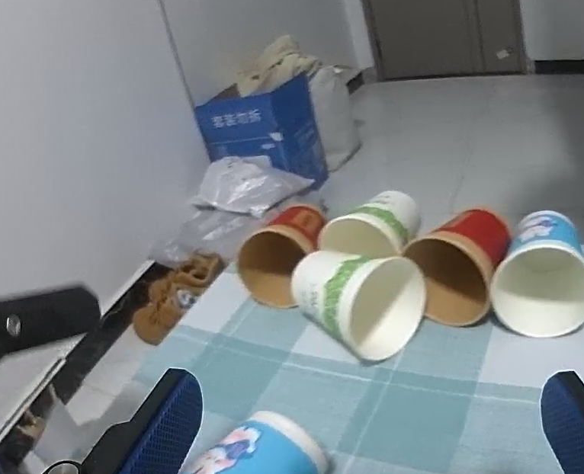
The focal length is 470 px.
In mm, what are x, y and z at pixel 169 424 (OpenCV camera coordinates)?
(-28, 40, 94)

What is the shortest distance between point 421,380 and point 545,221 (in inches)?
5.20

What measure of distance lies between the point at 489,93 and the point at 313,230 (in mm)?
1485

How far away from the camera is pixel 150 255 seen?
1068 millimetres

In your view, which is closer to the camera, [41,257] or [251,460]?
[251,460]

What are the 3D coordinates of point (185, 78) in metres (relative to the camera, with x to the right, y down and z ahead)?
(-0.276, -0.391, 1.112)

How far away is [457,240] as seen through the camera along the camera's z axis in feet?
0.875

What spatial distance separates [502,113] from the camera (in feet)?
4.563

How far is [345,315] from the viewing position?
263mm

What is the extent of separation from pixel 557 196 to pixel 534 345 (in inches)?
34.40

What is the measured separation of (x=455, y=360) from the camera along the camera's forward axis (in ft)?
0.864

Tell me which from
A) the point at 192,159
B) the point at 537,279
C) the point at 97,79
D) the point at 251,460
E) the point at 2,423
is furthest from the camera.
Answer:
the point at 192,159

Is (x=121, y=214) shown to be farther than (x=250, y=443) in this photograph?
Yes

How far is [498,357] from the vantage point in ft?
0.834

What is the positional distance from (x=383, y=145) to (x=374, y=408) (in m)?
1.235

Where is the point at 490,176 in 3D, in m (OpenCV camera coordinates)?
(0.504, -0.158, 1.118)

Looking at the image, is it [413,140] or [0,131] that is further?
[413,140]

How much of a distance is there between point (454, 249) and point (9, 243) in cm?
79.9

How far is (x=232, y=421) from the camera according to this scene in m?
0.273

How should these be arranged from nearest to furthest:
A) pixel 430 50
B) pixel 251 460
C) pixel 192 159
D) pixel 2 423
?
pixel 251 460 < pixel 2 423 < pixel 192 159 < pixel 430 50

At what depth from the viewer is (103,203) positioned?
948 mm

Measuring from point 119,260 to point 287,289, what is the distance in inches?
29.15

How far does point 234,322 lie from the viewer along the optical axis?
1.154ft
